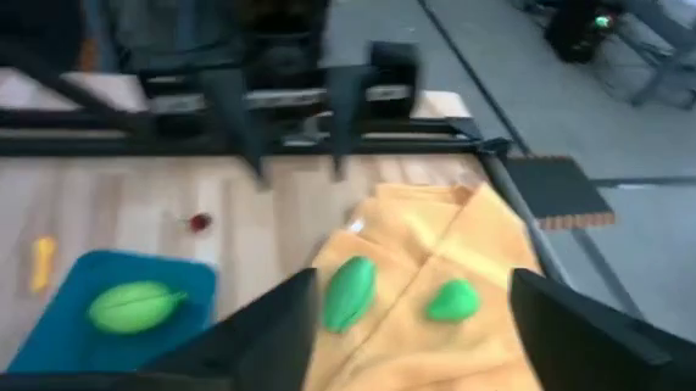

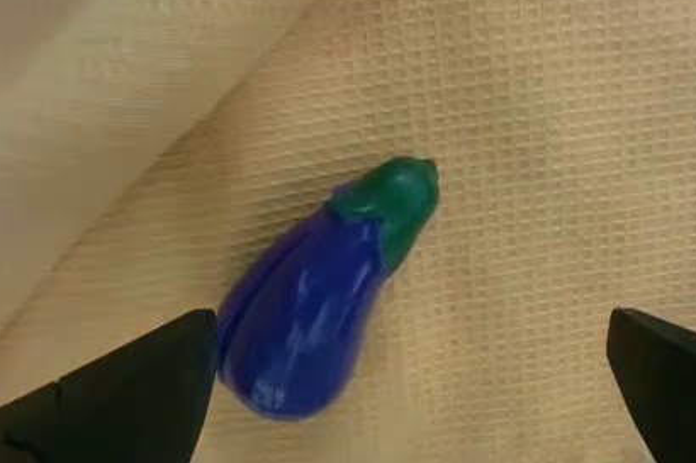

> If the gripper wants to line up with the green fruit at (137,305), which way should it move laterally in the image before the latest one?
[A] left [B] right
[A]
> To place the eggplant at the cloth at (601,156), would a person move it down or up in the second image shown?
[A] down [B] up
[B]
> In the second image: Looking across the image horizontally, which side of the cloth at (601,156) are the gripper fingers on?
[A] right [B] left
[B]
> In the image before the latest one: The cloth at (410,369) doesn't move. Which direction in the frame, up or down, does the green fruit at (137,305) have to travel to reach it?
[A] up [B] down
[B]
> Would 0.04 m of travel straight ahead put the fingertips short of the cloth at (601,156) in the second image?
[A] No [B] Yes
[B]
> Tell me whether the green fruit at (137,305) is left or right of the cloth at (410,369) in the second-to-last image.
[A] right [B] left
[B]
